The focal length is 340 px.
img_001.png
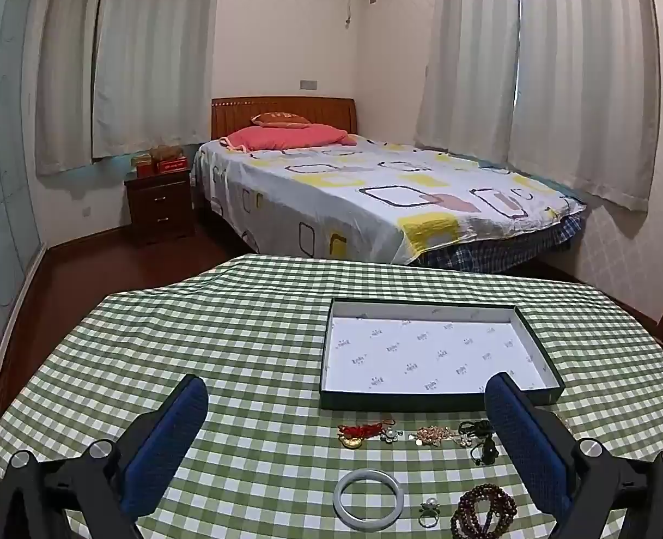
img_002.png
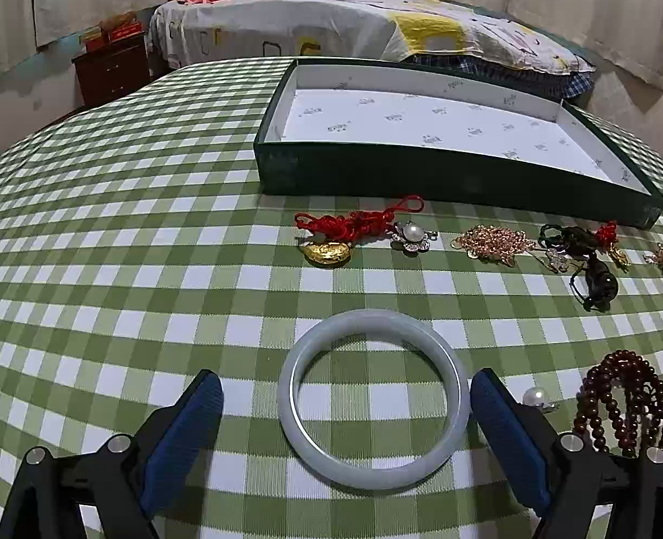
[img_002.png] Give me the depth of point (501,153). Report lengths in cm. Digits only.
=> 24.8
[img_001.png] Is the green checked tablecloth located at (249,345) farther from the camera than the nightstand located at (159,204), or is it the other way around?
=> nightstand
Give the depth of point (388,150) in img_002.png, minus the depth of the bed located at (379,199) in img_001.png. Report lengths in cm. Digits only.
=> -80.6
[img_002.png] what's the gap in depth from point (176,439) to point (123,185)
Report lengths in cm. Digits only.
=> 13.5
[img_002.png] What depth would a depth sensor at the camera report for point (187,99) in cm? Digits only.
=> 32.3
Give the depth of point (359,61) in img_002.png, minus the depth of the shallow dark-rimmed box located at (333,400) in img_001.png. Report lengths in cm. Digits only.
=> -6.4
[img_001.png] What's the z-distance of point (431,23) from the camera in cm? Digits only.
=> 199.4
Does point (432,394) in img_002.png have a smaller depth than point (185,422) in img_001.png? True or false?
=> False
